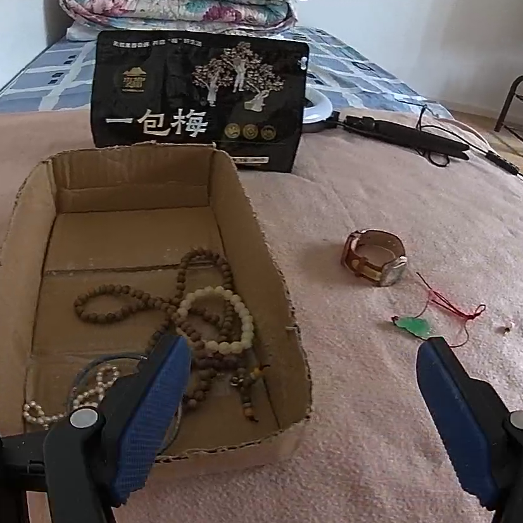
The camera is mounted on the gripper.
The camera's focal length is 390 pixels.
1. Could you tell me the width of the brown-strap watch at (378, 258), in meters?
0.059
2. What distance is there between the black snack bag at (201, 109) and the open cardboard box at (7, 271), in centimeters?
26.9
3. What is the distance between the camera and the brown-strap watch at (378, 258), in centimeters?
36.1
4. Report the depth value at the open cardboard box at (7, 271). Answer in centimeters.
19.8
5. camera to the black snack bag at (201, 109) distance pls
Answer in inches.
15.7
